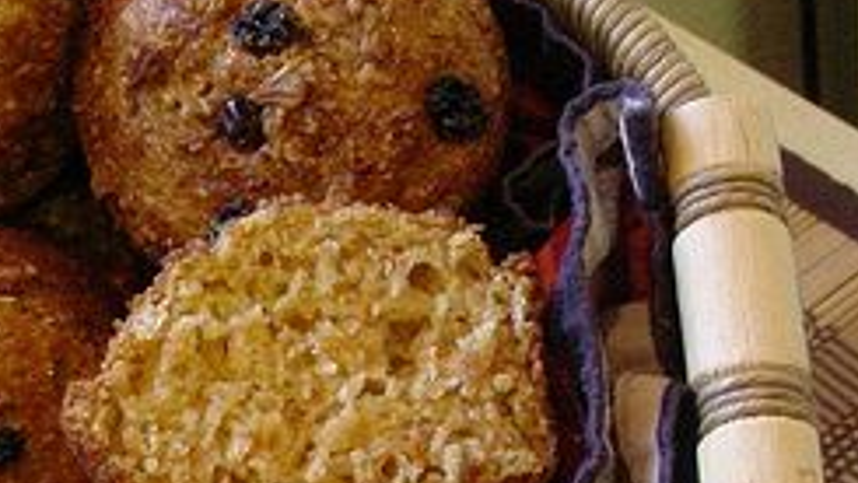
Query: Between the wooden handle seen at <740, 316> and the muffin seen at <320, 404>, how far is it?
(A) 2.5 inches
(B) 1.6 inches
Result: A
